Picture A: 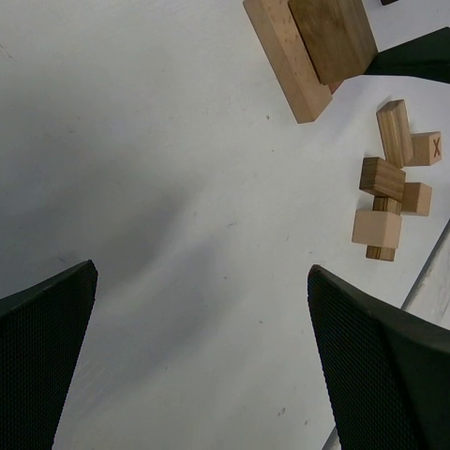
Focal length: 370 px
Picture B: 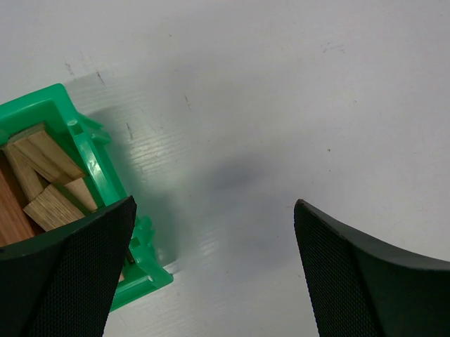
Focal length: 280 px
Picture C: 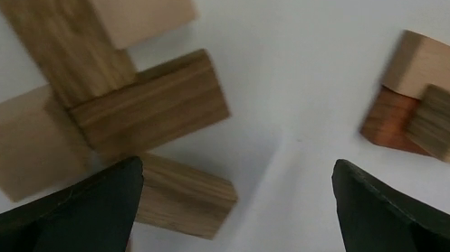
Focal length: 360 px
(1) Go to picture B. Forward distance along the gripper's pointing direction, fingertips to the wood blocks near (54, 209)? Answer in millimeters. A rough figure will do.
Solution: 30
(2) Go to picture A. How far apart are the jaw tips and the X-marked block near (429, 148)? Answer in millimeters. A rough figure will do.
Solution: 317
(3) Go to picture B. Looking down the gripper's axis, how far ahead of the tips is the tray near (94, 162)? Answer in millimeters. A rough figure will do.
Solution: 49
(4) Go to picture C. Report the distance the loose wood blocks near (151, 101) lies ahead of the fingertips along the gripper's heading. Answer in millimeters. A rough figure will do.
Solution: 17
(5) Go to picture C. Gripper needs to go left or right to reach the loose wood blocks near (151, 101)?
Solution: left
